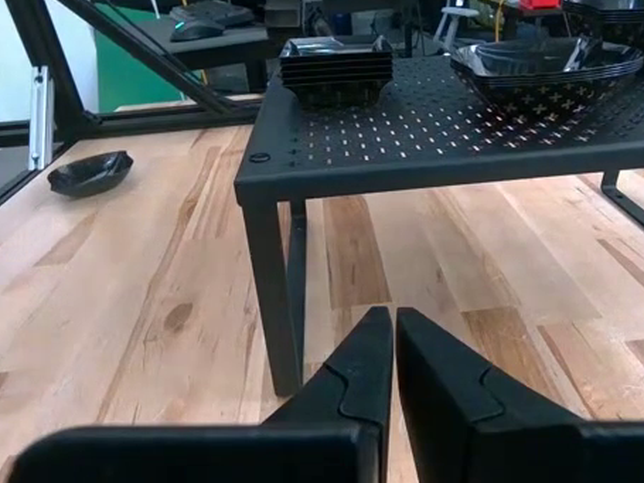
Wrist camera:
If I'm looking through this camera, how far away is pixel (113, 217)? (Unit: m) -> About 0.493m.
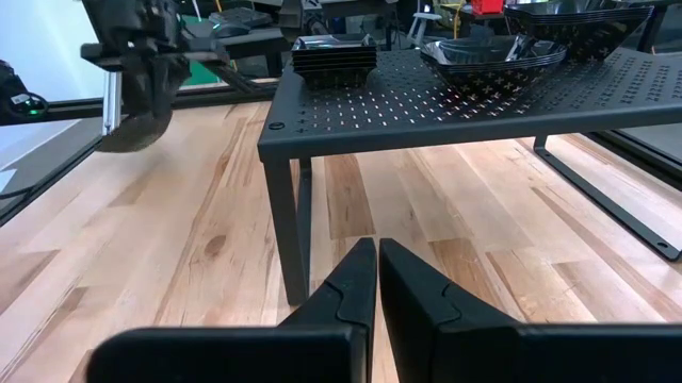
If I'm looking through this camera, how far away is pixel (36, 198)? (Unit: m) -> About 0.439m.
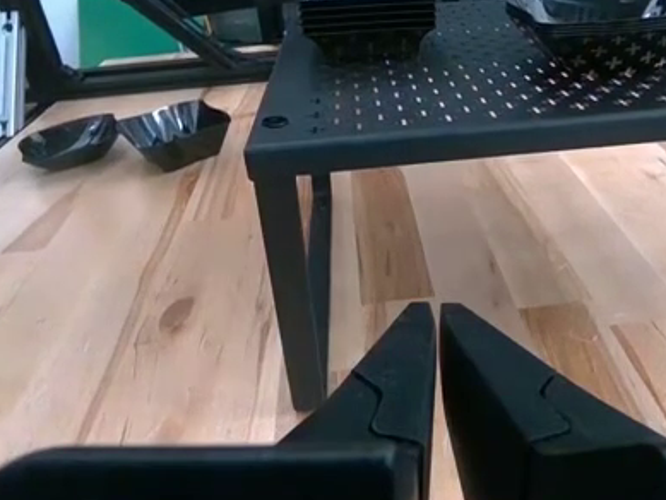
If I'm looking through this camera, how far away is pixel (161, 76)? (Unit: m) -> About 0.740m.
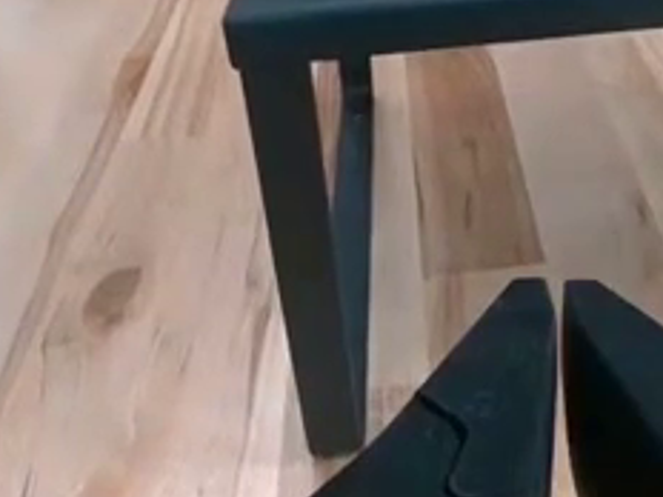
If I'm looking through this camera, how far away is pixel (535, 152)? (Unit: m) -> About 0.385m.
